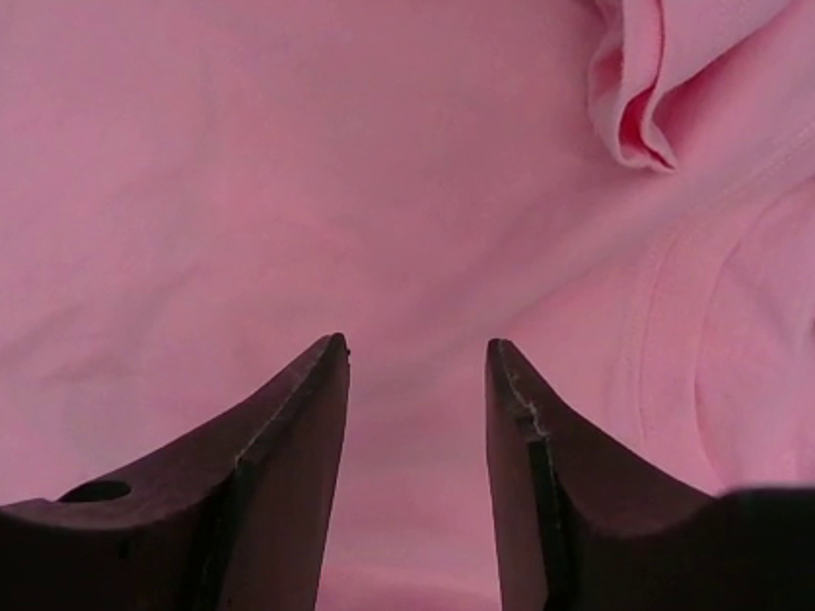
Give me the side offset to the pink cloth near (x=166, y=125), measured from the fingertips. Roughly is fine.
Left by 8 cm
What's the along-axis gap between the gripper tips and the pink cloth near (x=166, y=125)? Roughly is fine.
11 cm
